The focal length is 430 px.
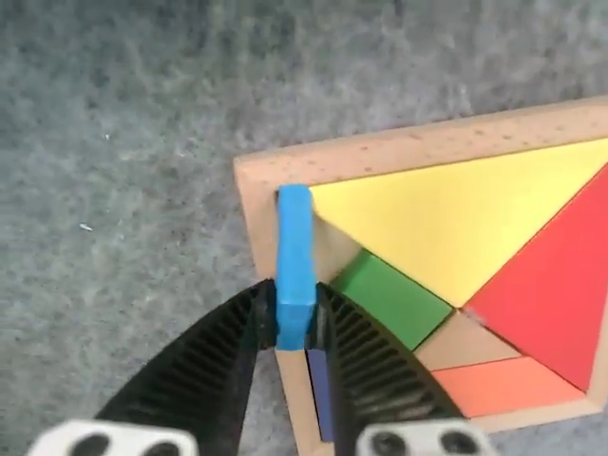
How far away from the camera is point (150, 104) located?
112mm

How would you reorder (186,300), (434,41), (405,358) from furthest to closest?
(186,300) → (434,41) → (405,358)

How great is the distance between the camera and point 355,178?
0.392 feet

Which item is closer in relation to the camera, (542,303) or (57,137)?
(57,137)

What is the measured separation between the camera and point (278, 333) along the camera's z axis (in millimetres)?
118

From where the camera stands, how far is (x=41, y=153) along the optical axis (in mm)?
115

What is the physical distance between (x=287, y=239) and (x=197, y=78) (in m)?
0.047

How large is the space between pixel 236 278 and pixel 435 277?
0.062 metres

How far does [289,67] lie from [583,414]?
6.77 inches

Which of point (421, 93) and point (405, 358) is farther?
point (421, 93)

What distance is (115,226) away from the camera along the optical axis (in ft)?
0.411

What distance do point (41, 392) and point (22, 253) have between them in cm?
5.5

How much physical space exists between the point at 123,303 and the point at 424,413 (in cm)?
9.7

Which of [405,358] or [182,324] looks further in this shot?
[182,324]

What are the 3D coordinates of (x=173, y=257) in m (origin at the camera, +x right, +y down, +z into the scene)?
(-0.038, 0.011, 0.132)

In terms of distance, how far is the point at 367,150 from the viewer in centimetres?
11.6

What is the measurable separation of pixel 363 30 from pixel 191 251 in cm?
7.9

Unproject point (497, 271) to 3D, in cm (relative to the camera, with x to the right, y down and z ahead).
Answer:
(6.2, 1.5, 13.6)

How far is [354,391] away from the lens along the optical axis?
86 mm

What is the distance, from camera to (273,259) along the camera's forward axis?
12.6cm

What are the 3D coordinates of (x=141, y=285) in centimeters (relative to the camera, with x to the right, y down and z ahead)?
(-4.9, 2.0, 13.4)

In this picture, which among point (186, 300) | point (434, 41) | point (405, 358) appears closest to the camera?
point (405, 358)

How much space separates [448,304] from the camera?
139mm
